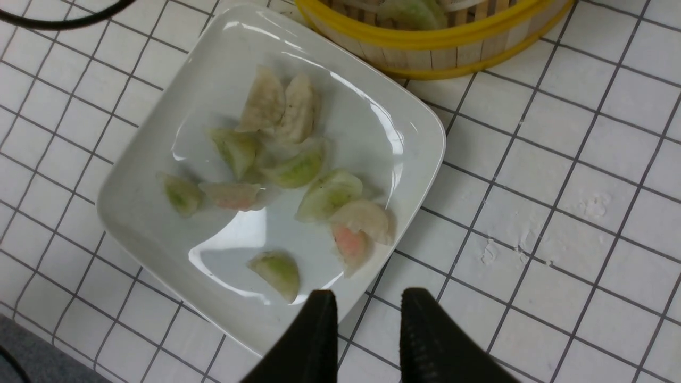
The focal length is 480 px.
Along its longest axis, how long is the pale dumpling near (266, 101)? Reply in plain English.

around 5.2 cm

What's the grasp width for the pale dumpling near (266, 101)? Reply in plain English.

About 3.3 cm, judging by the image.

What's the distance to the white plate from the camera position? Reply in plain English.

About 39.3 cm.

